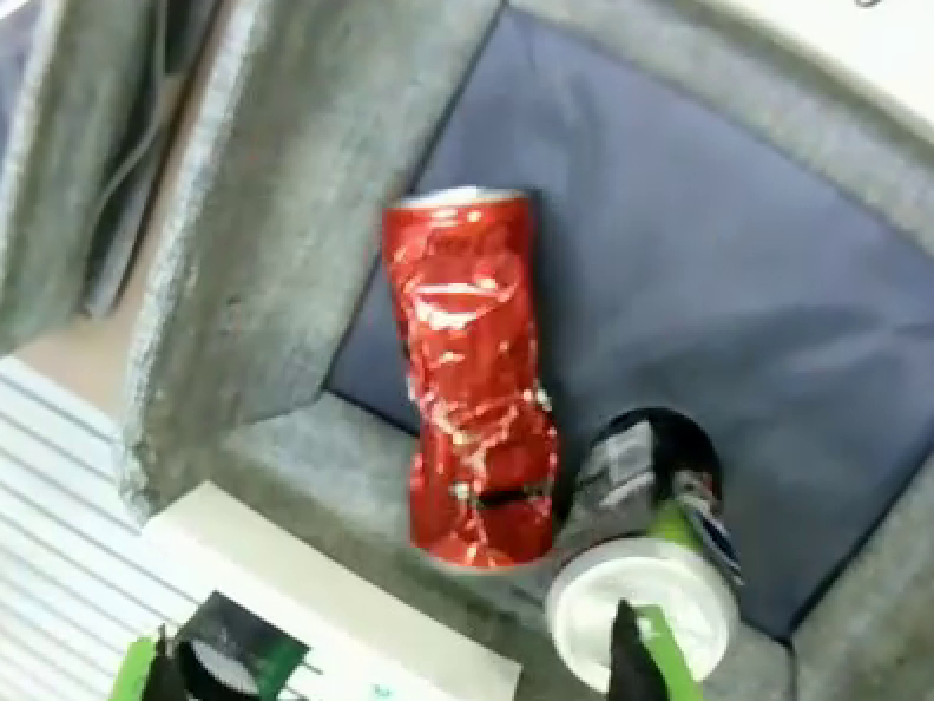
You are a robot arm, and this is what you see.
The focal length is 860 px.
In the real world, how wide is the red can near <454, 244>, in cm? About 4.2 centimeters across.
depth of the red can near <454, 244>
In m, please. Its depth is about 0.257 meters.
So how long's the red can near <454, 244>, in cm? It comes to about 12.4 centimeters.
